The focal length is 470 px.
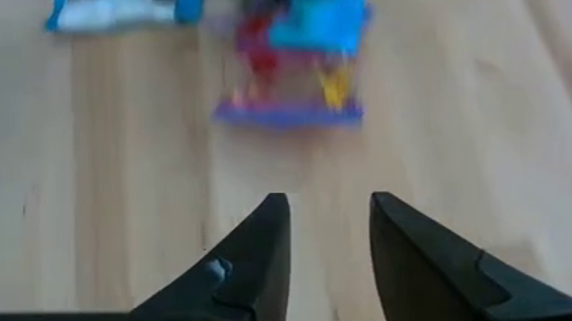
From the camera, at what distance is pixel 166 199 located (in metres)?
0.230

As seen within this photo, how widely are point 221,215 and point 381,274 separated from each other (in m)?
0.135

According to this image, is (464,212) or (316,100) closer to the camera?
(464,212)

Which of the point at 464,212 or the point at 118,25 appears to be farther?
the point at 118,25

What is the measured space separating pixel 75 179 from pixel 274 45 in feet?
0.398

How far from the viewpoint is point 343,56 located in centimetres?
24.5

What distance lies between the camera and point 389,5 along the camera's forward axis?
254 millimetres

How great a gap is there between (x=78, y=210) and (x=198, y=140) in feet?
0.222

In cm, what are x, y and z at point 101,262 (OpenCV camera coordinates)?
(-8.6, 4.8, 22.3)

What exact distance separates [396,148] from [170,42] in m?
0.139

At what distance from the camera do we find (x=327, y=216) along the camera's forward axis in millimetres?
216

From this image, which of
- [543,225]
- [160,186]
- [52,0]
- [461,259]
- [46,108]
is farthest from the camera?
[52,0]

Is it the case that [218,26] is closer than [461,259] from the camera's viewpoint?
No

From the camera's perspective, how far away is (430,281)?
0.241 ft

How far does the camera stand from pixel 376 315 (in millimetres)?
198

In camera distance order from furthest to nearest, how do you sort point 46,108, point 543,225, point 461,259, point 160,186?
1. point 46,108
2. point 160,186
3. point 543,225
4. point 461,259

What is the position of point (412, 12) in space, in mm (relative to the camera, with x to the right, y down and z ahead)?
(69, -81, 250)

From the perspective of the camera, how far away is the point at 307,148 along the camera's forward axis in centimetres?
23.0

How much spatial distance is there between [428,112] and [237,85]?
0.323ft

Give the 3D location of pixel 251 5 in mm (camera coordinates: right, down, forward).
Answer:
(-20, -89, 267)

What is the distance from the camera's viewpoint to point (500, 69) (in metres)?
0.230

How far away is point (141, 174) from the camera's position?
23.7cm

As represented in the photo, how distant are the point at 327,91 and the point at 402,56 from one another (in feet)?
0.145
